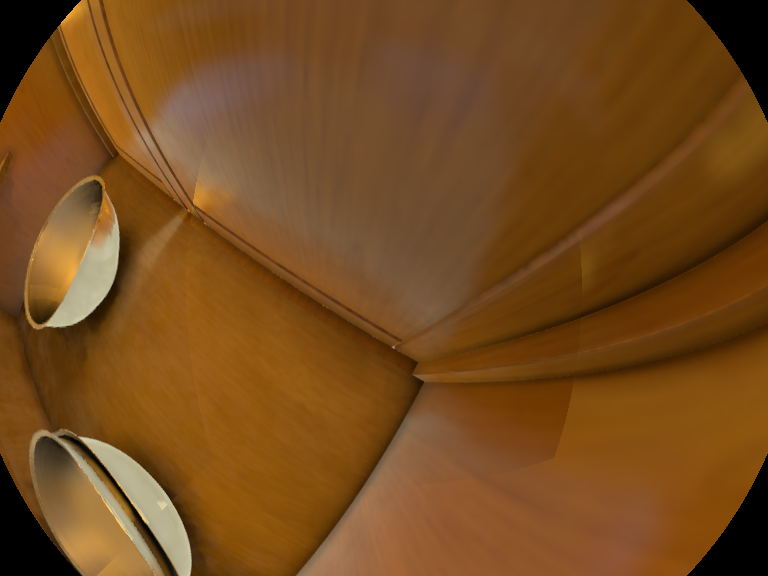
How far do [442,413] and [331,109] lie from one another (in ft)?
0.752

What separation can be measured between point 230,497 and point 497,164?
1.334ft

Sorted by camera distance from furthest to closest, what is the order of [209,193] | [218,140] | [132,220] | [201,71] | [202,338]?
1. [132,220]
2. [202,338]
3. [209,193]
4. [218,140]
5. [201,71]

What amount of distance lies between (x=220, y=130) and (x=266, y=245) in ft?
0.489

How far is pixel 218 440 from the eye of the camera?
22.7 cm

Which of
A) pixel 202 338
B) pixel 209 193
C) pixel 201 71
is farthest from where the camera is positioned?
pixel 202 338

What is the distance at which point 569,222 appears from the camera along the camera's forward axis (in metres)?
0.063

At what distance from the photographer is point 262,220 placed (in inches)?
7.64

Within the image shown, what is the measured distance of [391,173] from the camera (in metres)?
0.088

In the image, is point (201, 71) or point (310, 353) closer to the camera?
point (201, 71)

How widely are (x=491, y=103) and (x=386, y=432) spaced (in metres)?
0.317

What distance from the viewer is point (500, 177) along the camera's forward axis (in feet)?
0.216

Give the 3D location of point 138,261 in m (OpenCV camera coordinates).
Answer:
(-0.408, -0.044, 0.275)

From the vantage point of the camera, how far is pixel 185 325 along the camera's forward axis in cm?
26.6

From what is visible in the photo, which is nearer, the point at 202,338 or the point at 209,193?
the point at 209,193

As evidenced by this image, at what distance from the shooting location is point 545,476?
0.227 feet

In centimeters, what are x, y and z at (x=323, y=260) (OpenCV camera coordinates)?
(-4.8, -2.2, 19.7)

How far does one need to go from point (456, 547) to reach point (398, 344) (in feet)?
0.757

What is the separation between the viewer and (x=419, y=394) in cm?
28.9

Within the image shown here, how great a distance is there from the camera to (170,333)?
0.257m

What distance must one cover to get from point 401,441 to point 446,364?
4.32 inches

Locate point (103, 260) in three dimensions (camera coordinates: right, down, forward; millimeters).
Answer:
(-392, -38, 191)

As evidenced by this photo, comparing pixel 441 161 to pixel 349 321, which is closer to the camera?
pixel 441 161
